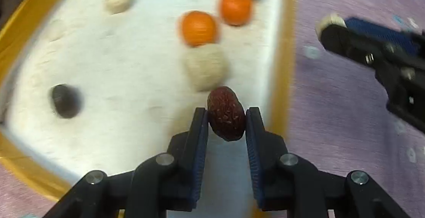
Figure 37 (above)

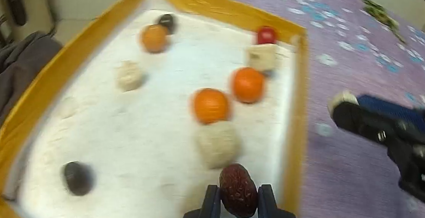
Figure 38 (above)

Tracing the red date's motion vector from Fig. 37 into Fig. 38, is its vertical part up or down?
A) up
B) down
B) down

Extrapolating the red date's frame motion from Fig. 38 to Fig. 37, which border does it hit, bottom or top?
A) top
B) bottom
A) top

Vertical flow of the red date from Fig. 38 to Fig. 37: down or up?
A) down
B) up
B) up

